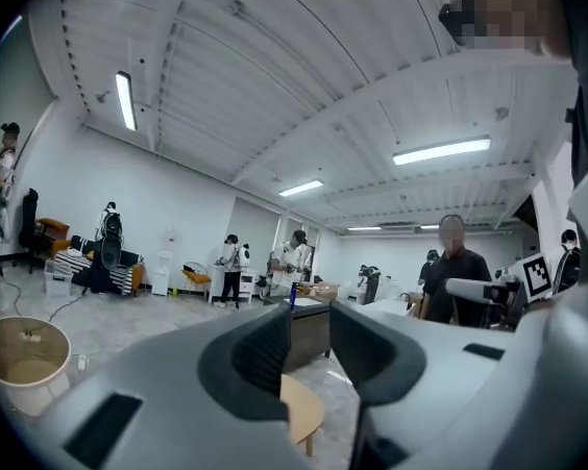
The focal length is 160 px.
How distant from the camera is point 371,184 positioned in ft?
8.891

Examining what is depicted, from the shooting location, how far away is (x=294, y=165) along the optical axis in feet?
8.607

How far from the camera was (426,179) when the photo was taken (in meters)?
1.961

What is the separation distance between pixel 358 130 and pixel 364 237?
13.850ft

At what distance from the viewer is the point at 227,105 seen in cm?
152.6

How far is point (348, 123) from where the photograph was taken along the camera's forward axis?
1.522 meters

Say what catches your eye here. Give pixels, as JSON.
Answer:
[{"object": "table", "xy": [304, 410]}]

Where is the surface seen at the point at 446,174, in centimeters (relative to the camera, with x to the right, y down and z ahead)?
(238.0, -93.7, 171.5)

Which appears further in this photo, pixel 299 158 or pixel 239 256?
pixel 239 256

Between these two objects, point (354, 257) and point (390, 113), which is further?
point (354, 257)

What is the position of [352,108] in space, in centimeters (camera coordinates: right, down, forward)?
(53.2, -118.6, 115.7)

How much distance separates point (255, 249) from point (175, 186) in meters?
2.367

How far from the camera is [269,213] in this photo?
4383 mm

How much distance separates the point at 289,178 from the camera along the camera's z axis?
10.371 feet

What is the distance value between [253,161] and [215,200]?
1.401 metres

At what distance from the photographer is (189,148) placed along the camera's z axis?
2.486m

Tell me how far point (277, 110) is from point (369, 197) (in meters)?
2.634

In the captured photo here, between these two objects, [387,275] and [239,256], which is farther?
[387,275]
